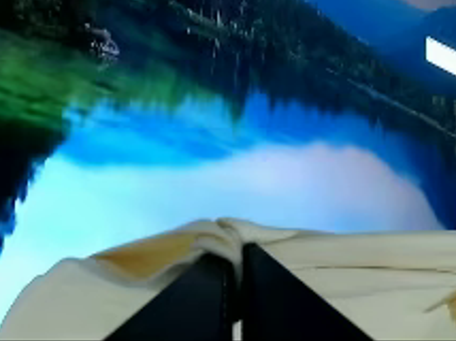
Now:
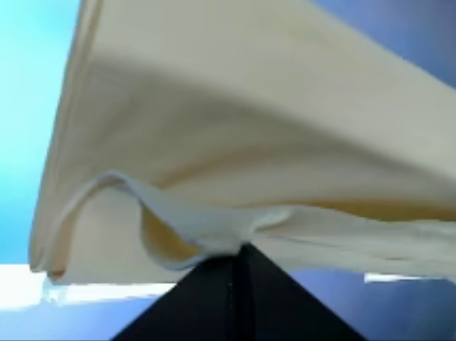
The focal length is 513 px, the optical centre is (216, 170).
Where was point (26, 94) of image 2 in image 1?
out of view
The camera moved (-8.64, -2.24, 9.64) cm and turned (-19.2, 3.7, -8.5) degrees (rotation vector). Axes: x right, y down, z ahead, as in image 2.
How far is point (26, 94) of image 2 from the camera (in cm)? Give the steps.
In image 1: out of view, so can't triangulate
Depth ≈ 23.2 cm
